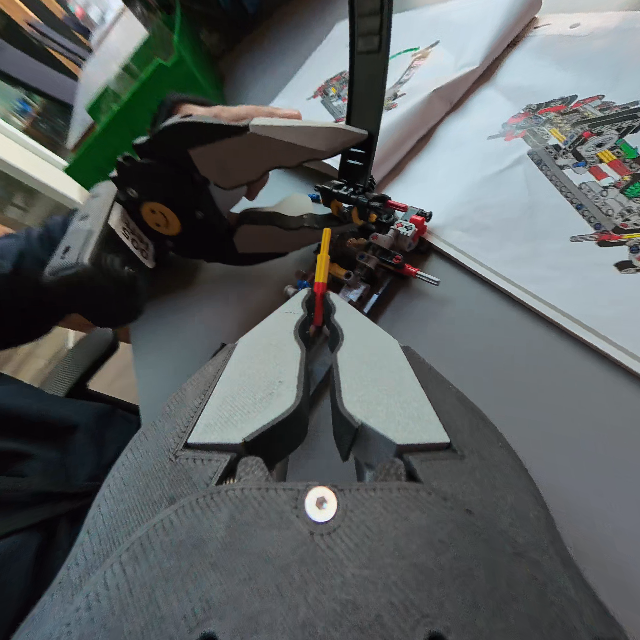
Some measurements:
Which has more distance from the camera: the green bin at (138,86) or the black beam at (367,86)?
Answer:
The green bin is farther.
Estimate depth: point (412,203).
Answer:
Estimated at 198 millimetres.
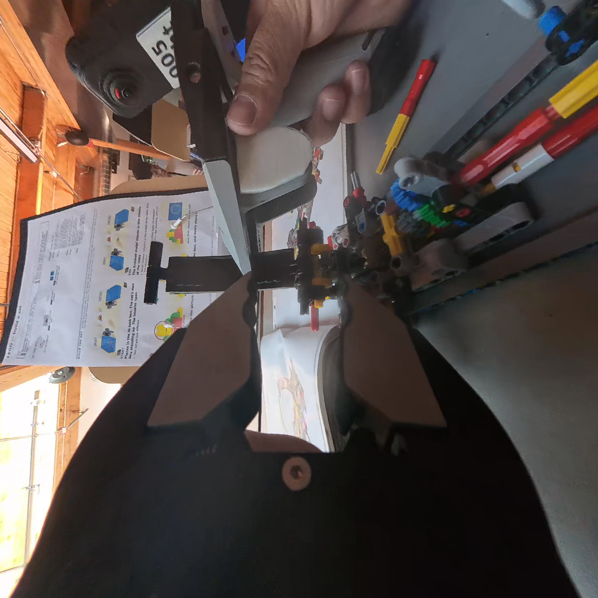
Which has more distance from the camera: the loose red-and-yellow pin at (404,113) or the grey table at (501,388)?
Answer:
The loose red-and-yellow pin is farther.
Estimate depth: point (474,288).
Answer:
Estimated at 104 millimetres.
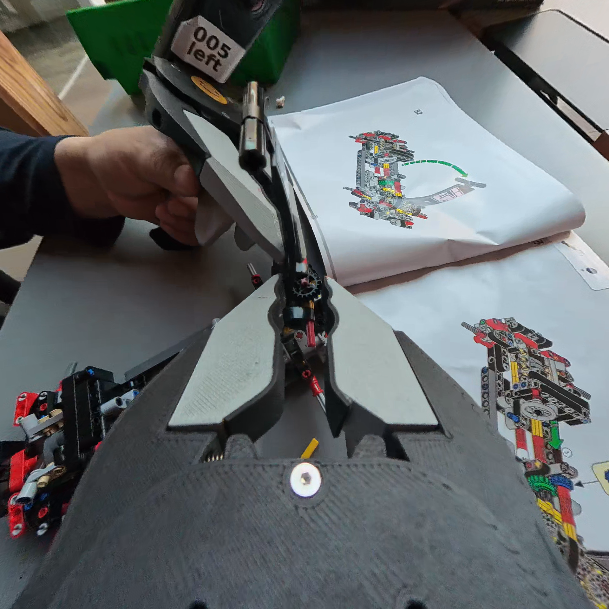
Which has more distance from the camera: the green bin at (115,42) or the panel at (290,214)?
Answer:
The green bin is farther.
Estimate depth: point (418,354).
Answer:
Estimated at 85 millimetres.
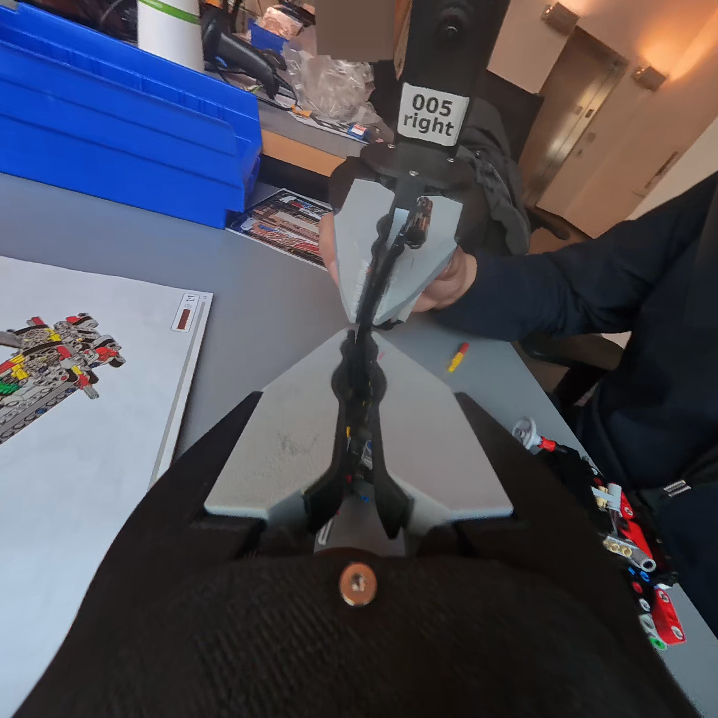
Which has more distance from the camera: the open instruction sheet at (85,414) or the grey table at (248,271)?
Answer:
The grey table is farther.
Estimate depth: the small brick assembly at (359,398).
Answer:
Estimated at 160 millimetres.
